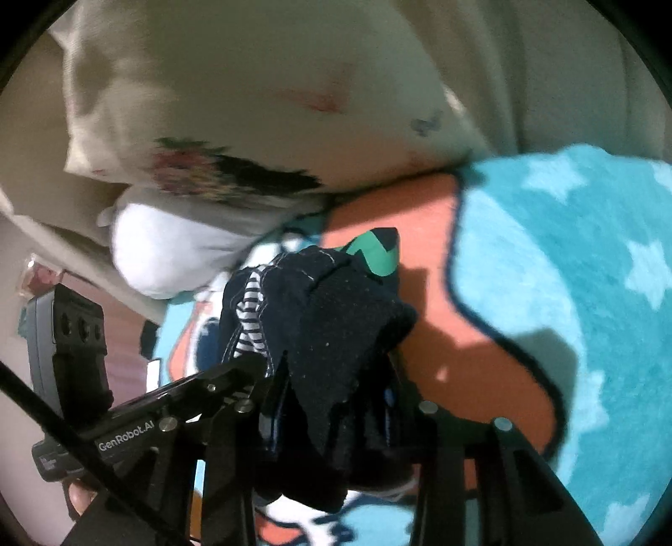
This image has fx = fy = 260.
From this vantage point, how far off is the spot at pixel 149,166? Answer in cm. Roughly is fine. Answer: Somewhere near 16 centimetres.
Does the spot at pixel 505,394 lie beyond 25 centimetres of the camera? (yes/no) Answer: No.
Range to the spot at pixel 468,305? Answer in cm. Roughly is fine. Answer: About 13 centimetres from the camera.
